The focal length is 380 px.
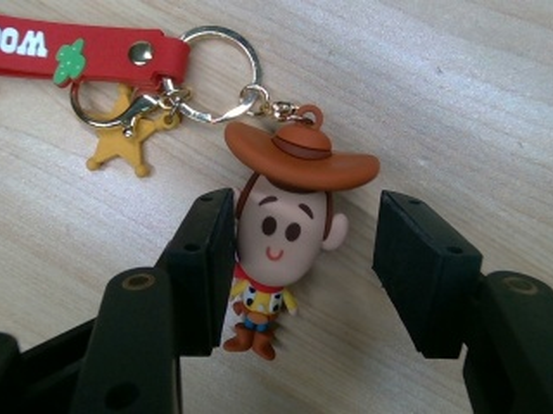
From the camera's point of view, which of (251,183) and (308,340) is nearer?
(251,183)

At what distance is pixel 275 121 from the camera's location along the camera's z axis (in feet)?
0.38

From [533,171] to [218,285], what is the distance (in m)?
0.10

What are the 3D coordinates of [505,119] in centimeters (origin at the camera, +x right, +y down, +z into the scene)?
(6.9, -2.6, 11.2)

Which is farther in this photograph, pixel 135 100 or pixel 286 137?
pixel 135 100

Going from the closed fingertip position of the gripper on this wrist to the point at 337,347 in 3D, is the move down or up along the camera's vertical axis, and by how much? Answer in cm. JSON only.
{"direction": "down", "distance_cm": 3.7}

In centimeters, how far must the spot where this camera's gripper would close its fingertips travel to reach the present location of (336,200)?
1.5

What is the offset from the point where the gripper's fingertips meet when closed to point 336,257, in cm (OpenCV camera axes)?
(1.0, 0.8, 0.7)

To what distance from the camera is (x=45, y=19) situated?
0.12 meters

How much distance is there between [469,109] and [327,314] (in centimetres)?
7.7

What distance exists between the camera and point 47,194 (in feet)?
0.41

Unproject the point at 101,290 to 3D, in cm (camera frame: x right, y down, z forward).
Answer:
(-5.9, 2.8, 12.5)

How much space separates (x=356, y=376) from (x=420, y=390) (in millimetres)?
21

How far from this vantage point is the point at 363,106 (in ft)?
0.38

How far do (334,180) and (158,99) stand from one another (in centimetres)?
6.6

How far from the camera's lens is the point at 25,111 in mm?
122

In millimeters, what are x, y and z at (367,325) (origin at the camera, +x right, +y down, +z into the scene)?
(29, 38, 120)

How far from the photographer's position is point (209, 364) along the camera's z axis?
125 millimetres

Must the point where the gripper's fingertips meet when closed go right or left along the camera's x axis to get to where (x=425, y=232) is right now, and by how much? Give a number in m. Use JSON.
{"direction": "right", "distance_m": 0.022}

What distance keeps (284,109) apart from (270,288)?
54 millimetres

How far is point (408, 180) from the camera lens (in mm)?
116

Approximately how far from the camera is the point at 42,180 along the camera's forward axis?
0.404ft

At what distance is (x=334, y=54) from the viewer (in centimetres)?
11.4
